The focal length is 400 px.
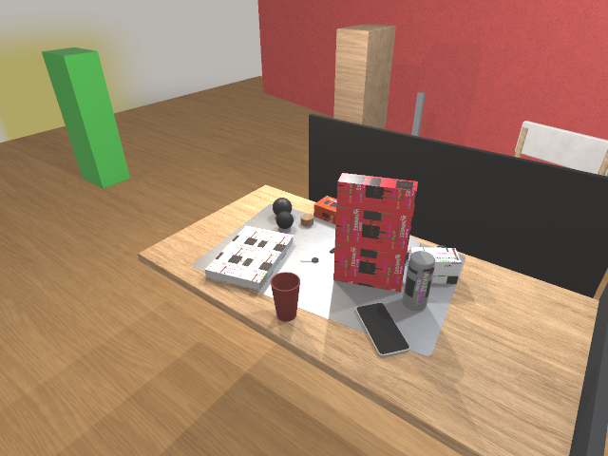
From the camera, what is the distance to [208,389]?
1.697 m

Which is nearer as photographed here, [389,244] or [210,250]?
[389,244]

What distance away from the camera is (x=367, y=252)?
101.1cm

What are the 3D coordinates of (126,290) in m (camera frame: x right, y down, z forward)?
(-0.979, 0.344, 2.237)

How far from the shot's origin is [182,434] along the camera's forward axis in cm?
153.2

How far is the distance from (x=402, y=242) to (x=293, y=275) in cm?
27.3

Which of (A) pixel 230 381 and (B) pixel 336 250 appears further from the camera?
(A) pixel 230 381

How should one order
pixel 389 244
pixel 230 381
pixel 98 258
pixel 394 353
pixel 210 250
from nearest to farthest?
pixel 394 353
pixel 389 244
pixel 210 250
pixel 230 381
pixel 98 258

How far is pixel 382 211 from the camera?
3.086 feet

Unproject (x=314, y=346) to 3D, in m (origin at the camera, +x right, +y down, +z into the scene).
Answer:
(0.024, 0.263, 0.898)

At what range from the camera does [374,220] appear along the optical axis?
959mm

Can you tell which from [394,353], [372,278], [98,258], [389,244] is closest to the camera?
[394,353]

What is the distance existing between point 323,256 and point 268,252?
16.2 centimetres

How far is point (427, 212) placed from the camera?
1.548 meters

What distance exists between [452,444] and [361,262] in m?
0.446

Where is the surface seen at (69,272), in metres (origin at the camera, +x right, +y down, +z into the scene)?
(-1.375, 0.259, 2.376)

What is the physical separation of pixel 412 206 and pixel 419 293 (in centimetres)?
20.7

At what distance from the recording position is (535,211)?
4.293 feet

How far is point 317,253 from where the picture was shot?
119.7cm

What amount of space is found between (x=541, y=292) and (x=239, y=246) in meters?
0.819

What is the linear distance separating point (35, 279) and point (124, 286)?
539 mm

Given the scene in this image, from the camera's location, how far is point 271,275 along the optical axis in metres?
1.110

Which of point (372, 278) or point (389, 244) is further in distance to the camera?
point (372, 278)
